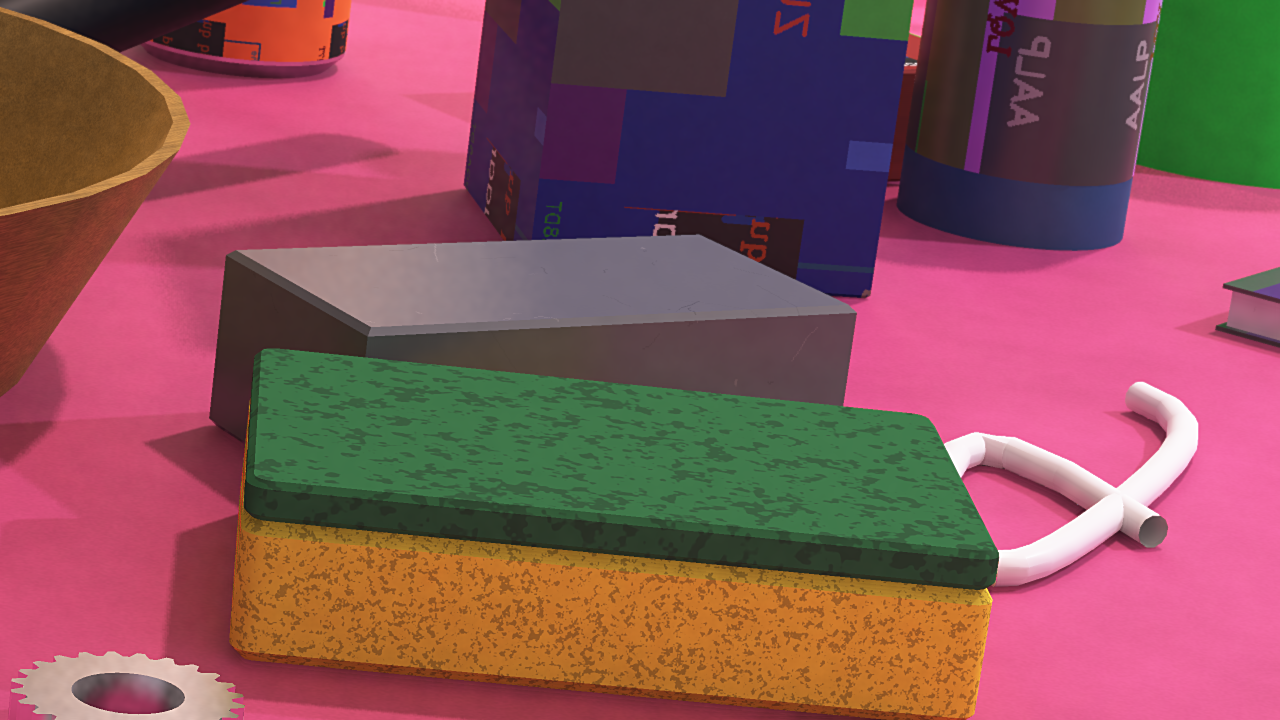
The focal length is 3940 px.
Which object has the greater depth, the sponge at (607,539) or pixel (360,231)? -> That would be pixel (360,231).
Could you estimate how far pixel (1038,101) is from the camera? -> 87.2 cm.
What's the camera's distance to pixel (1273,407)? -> 77.4 cm, roughly.
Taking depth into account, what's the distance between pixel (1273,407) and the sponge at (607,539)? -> About 24.9 cm.
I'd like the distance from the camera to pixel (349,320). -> Close to 63.3 cm.
